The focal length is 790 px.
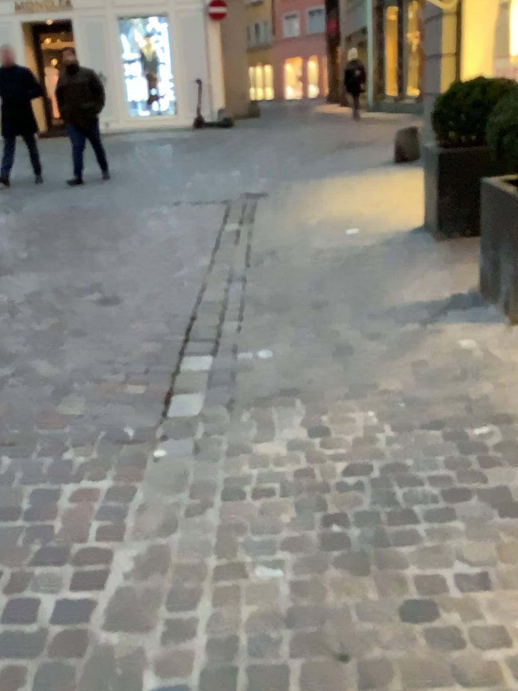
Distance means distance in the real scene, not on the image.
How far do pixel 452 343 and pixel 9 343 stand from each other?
2162mm

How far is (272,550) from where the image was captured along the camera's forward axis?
7.02 feet

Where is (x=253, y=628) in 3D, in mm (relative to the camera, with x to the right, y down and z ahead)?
(-13, 665, 1834)

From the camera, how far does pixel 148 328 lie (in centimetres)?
410

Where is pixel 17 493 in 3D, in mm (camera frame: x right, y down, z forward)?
(-773, 473, 2506)

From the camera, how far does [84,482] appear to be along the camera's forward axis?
8.43ft

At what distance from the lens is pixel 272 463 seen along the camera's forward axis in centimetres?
262

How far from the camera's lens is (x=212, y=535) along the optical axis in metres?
2.24

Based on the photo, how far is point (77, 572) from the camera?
2.10 m

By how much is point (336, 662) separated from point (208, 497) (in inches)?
33.1

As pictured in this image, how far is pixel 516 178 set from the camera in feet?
12.4

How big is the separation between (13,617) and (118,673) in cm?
35

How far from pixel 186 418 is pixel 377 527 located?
3.47 feet

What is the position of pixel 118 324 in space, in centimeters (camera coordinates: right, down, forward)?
(-74, -11, 417)

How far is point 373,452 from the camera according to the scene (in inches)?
104

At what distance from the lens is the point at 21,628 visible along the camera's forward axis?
1.88 metres

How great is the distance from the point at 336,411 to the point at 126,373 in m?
1.03
